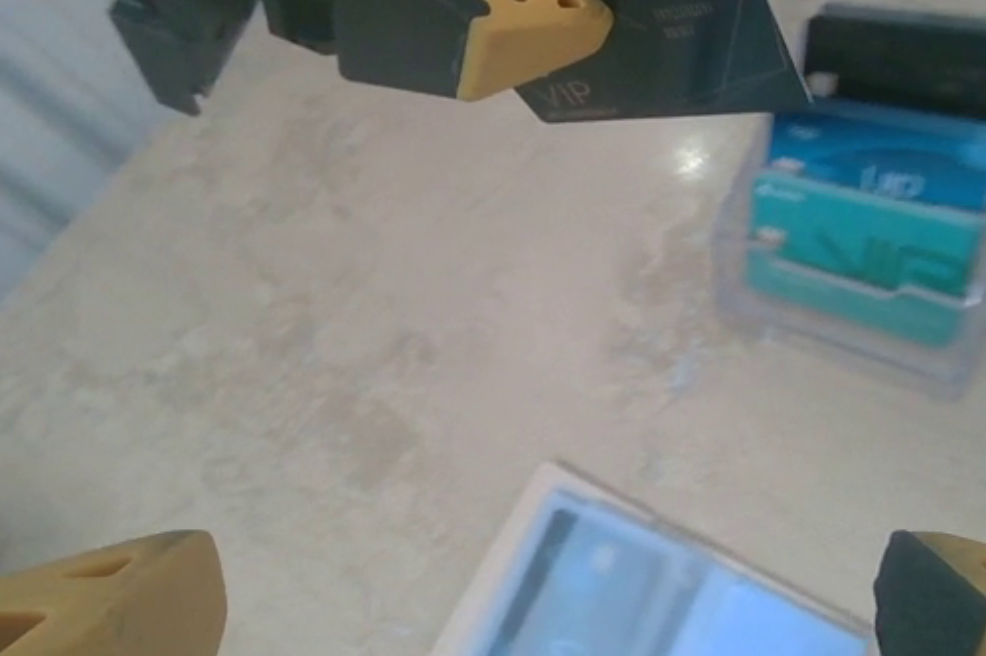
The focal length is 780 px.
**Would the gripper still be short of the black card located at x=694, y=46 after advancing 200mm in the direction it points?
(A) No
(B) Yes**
A

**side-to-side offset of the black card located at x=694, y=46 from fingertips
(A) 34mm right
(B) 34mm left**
A

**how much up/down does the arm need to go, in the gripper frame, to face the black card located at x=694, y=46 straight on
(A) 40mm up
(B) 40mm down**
A

